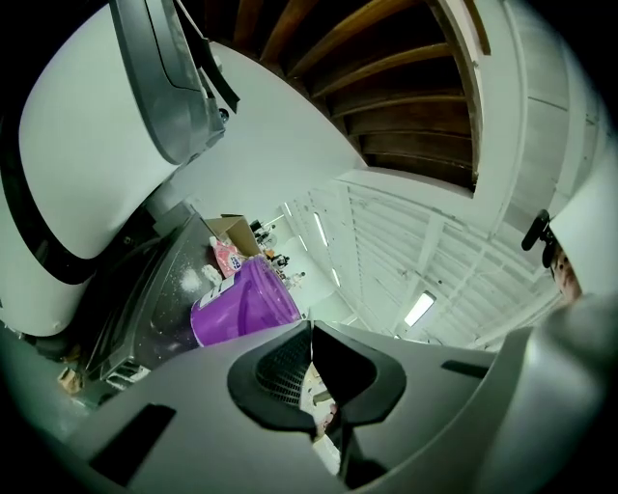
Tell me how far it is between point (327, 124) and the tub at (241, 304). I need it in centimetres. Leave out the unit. 171.2
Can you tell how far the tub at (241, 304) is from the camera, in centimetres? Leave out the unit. 19.9
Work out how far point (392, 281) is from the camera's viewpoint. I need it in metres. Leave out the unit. 2.712
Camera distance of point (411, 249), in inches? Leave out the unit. 74.1
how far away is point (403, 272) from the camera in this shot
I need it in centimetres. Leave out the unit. 183.4
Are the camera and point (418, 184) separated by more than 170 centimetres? no
